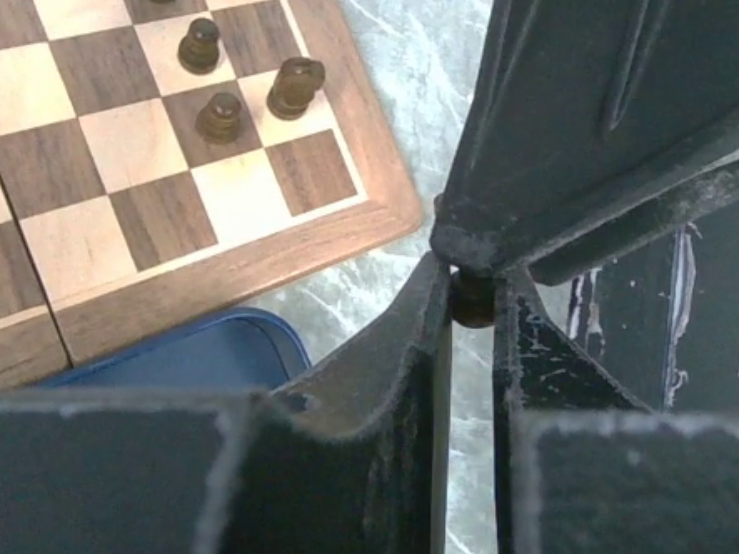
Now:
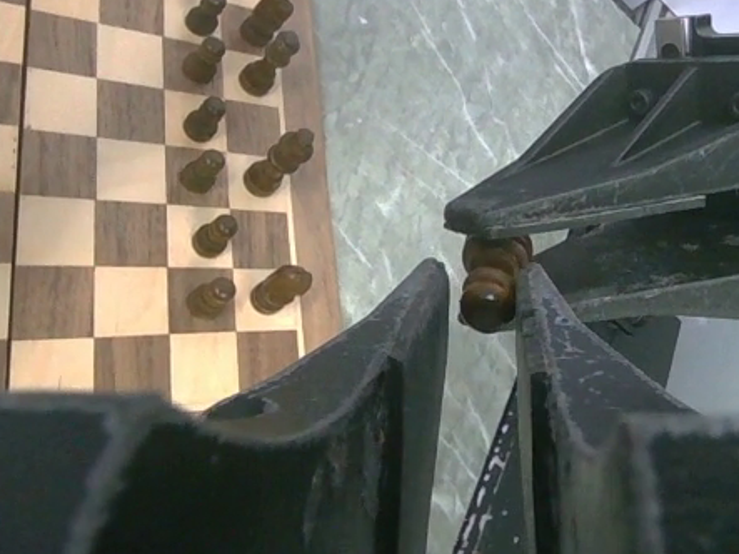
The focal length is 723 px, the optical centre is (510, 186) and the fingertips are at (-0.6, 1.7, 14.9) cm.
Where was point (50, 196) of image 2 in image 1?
out of view
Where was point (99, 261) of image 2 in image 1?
[79, 109]
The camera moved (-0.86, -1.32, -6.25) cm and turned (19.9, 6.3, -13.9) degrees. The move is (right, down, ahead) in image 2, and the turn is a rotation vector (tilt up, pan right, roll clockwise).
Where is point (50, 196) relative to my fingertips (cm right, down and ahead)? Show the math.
Match in image 1: out of view, so can't triangulate
Depth by eye: about 30.5 cm
Right of the camera: about -19.6 cm
Down from the camera: about 0.4 cm
Offset = (right, down, depth) - fingertips = (-19.6, 0.4, 30.5) - (-0.6, 1.7, 14.9) = (-19.0, -1.3, 15.6) cm
Between the fingers? no
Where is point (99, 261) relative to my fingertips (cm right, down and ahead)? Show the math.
Match in image 1: (79, 109)
Lens distortion: small
Corrected for the turn = (79, 109) rotated by (-19.9, -6.3, 13.9) degrees = (-33, 244)
Disparity in x = -33 - 99 = -132 px
Pixels from centre = -33 - 510 = -543 px
Depth = (focal length * move right - pixels from centre * move ahead) / disparity = (723 * (-0.86) - (-543) * (-6.25)) / (-132) = (-621.78 - 3393.75) / (-132) = -4015.53 / (-132) = 30.4 cm
Right of the camera: about -17.5 cm
Down from the camera: about 3.2 cm
Offset = (right, down, depth) - fingertips = (-17.5, 3.2, 30.4) - (-0.6, 1.7, 14.9) = (-16.9, 1.5, 15.5) cm
Between the fingers? no
